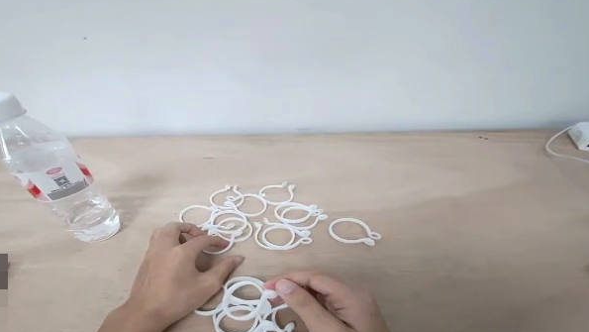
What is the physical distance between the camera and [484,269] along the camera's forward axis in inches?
13.95

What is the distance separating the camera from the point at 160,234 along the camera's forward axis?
0.290 metres

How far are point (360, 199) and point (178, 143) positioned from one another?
32.6 cm

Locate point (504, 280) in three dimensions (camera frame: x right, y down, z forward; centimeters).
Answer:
(20.1, 15.2, 34.5)

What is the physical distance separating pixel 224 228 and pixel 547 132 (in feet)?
2.047

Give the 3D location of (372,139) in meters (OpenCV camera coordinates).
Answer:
(0.123, -0.055, 0.581)

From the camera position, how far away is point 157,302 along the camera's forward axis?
22.1 centimetres

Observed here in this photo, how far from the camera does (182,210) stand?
381 millimetres

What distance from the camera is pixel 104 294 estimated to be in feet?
0.852

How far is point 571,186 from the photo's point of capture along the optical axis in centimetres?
50.5

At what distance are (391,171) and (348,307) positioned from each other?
12.20 inches

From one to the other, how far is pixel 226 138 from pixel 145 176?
0.183 metres

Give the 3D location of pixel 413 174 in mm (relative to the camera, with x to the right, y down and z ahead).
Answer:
(160, 20, 489)

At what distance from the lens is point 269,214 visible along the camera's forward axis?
0.388m

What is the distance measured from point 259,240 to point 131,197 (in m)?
0.205

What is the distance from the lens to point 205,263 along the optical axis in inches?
12.48

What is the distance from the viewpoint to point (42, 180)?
234 millimetres
